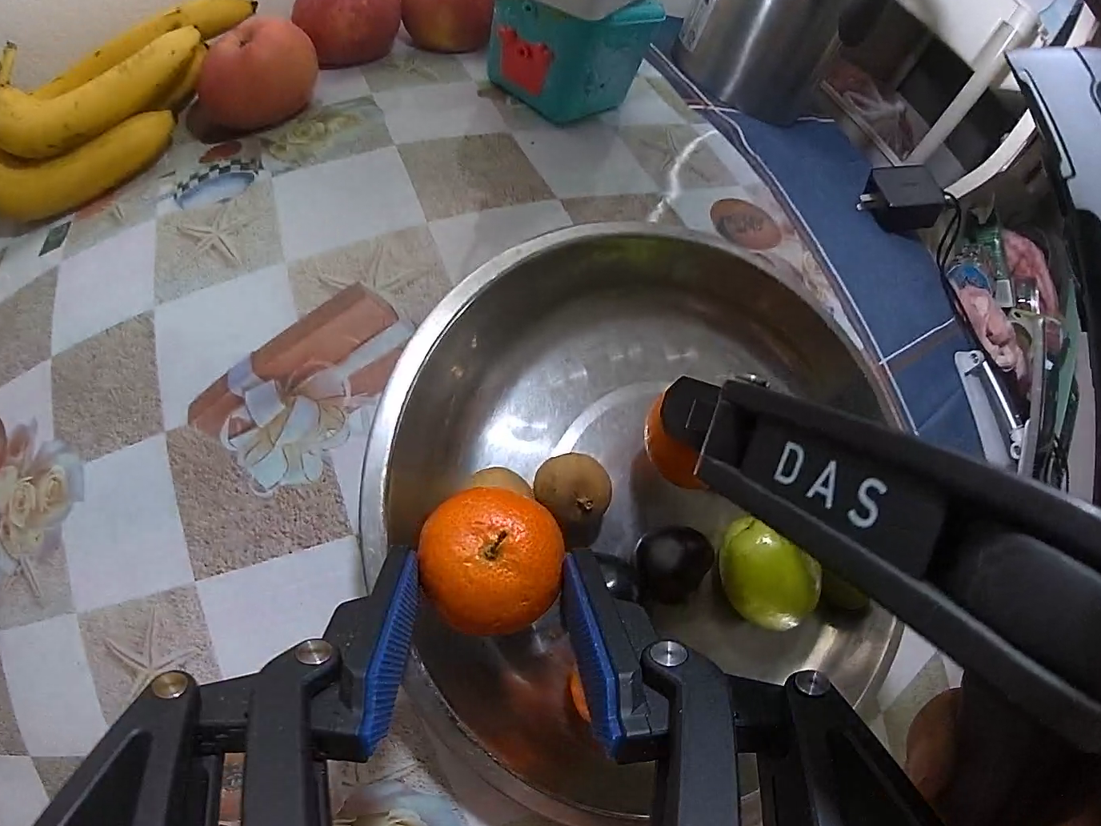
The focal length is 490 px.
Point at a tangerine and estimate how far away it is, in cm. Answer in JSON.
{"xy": [491, 551], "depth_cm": 11.3}
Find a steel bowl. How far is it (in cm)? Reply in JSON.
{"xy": [554, 348], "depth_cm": 19.4}
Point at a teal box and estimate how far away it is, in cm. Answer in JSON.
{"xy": [566, 66], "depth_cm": 20.7}
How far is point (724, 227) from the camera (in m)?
0.23
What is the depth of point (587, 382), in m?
0.20
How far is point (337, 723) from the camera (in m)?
0.07
